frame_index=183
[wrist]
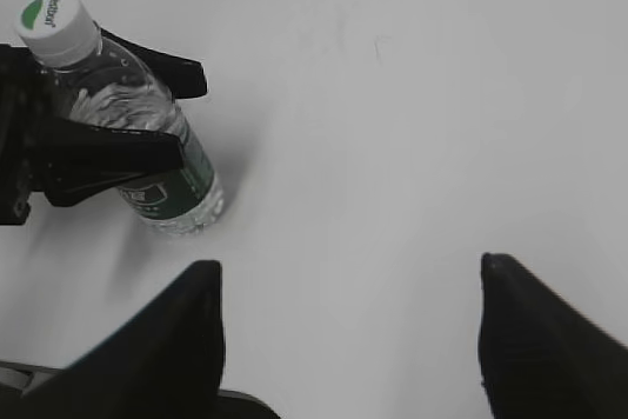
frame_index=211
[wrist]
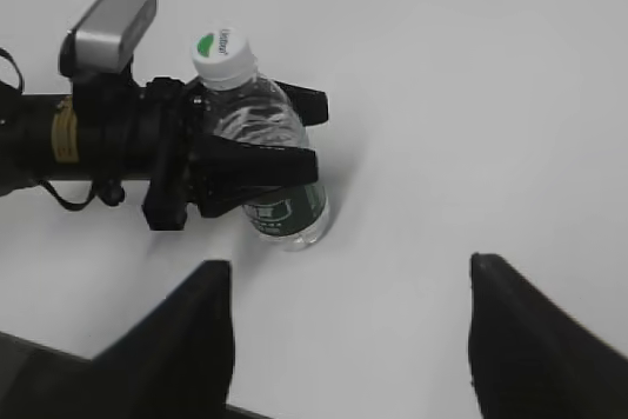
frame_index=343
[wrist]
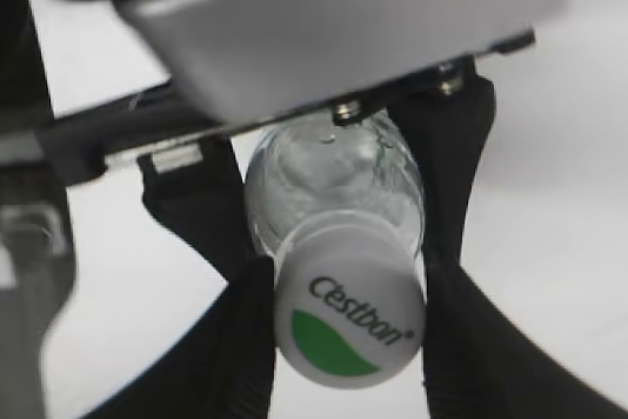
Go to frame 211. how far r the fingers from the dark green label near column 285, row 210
25.7 cm
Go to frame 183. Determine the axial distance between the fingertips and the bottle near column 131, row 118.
21.6 cm
